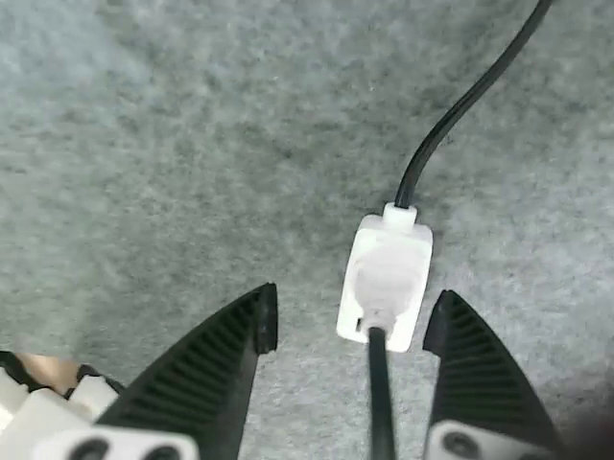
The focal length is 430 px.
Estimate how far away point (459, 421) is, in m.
0.080
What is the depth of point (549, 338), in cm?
20.5
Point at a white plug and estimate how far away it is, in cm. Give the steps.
Position in the image: (387, 273)
Endpoints: (348, 267), (425, 284)
Apparent span = sqrt((425 - 348)^2 + (284 - 267)^2) = 79 px
True span ≈ 2.9 cm
Depth = focal length * true span / apparent span = 430 * 2.9 / 79 = 15.8 cm
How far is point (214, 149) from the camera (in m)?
0.166
